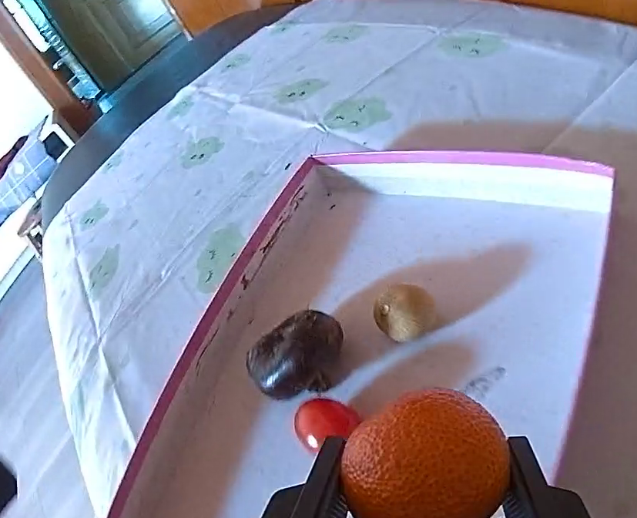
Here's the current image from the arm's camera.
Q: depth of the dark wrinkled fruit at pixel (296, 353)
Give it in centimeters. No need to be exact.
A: 20
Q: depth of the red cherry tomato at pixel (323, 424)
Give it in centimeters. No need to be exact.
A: 18
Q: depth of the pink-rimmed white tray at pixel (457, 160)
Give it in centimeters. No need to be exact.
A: 24
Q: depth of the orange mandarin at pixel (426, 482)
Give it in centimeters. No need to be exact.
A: 8
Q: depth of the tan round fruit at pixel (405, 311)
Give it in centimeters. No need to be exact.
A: 20
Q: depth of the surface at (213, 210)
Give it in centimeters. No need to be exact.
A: 39
